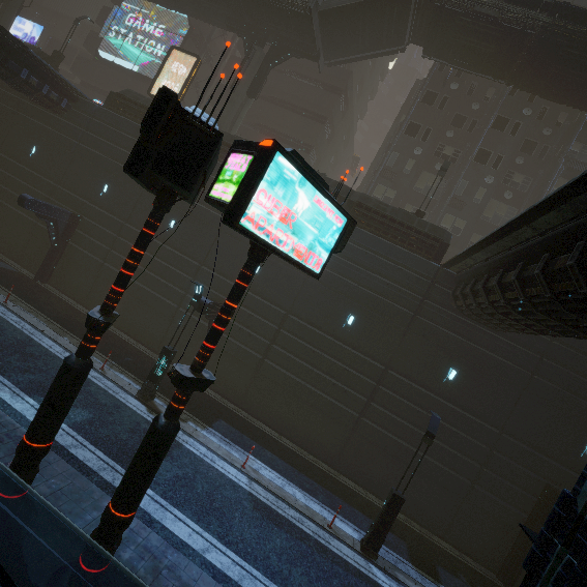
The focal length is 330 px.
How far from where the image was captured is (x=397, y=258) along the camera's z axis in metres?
17.5

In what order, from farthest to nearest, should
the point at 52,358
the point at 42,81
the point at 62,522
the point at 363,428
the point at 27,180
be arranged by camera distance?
the point at 27,180 > the point at 42,81 > the point at 363,428 > the point at 52,358 > the point at 62,522

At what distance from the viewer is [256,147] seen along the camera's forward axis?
5395 millimetres

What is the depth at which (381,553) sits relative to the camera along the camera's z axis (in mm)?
12865

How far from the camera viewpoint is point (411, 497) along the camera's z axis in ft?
54.8

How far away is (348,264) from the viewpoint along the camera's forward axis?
58.9 ft

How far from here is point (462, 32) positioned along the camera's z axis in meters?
20.3

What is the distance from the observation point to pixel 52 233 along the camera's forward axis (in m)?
20.4

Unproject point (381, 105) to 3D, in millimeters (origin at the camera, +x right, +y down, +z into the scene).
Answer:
(19907, -42752, 74409)

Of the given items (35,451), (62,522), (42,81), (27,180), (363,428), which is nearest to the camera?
(35,451)

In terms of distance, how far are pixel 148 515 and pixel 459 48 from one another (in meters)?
29.2

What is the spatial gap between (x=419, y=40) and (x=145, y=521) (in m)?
31.0

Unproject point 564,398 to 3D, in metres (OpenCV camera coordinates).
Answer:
(12.69, 4.88, 15.57)

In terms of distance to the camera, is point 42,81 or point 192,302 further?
point 42,81

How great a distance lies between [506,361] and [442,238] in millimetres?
6868

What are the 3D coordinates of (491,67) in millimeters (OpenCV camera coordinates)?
(12992, -14856, 21547)

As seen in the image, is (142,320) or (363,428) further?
(142,320)

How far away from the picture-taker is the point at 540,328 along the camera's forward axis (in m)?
11.2

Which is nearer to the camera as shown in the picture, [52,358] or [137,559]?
[137,559]

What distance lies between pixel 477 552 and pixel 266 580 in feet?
41.1

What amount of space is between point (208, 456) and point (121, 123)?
68.4 feet

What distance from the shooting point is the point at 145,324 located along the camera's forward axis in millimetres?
20213

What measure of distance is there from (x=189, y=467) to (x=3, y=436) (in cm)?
557
